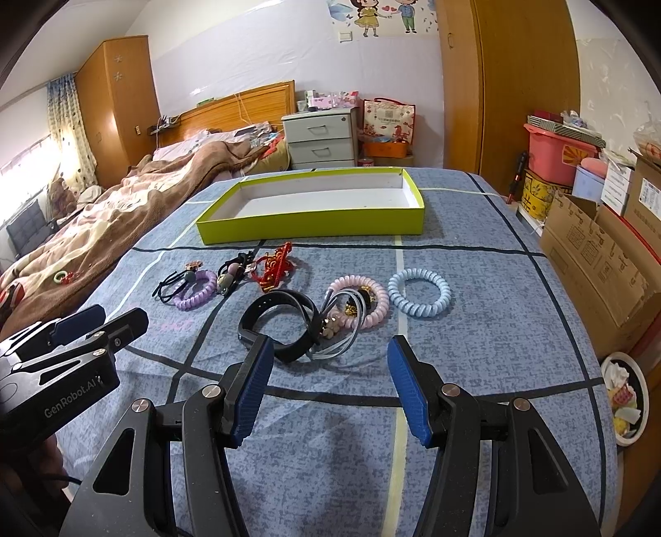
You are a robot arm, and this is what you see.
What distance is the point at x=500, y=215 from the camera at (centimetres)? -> 28.8
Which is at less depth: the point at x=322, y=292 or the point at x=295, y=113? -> point at x=322, y=292
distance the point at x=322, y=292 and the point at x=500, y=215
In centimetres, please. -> 27.2
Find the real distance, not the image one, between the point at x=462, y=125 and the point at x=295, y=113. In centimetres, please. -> 103.1
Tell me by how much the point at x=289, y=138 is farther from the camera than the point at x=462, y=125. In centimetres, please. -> 30.8
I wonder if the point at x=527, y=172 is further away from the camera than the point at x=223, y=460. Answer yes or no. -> Yes
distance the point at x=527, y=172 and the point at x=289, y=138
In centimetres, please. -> 125.8
